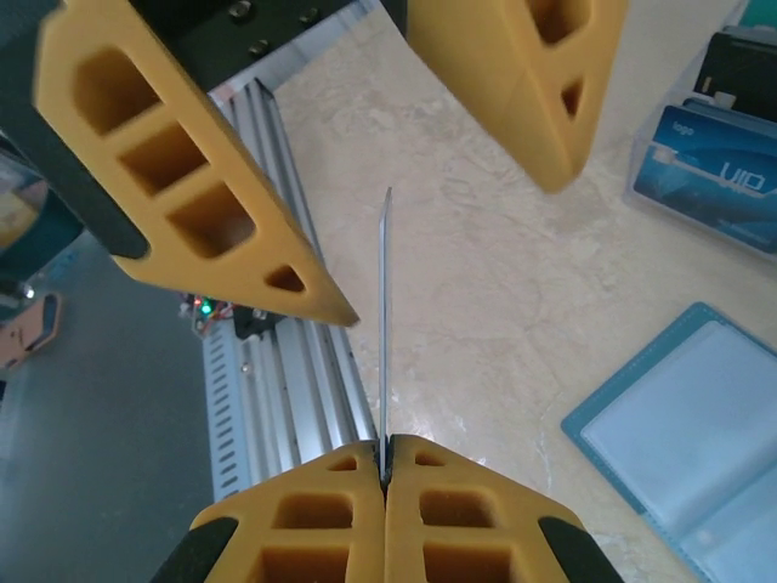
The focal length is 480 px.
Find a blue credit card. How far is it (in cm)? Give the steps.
Location: (716, 176)
Opposite edges: (703, 222), (743, 127)
Span in pixels = sqrt((743 - 703)^2 + (222 - 127)^2) = 103 px
Actual span ≈ 5.4 cm
Distance from the camera = focal length * actual span / span in pixels = 480 * 5.4 / 103 = 25.2 cm
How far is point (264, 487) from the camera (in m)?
0.071
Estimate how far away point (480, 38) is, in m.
0.090
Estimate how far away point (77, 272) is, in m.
0.708
